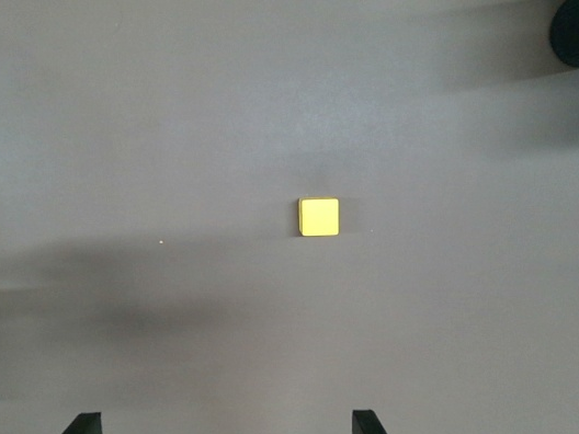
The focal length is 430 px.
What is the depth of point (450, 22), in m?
0.562
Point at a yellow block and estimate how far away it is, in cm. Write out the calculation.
Location: (317, 210)
Endpoints: (299, 217), (338, 217)
Apparent span = 338 - 299 = 39 px
True span ≈ 5.2 cm
Depth = focal length × true span / apparent span = 430 × 5.2 / 39 = 57.3 cm
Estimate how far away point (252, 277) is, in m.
0.642
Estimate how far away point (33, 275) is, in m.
0.643
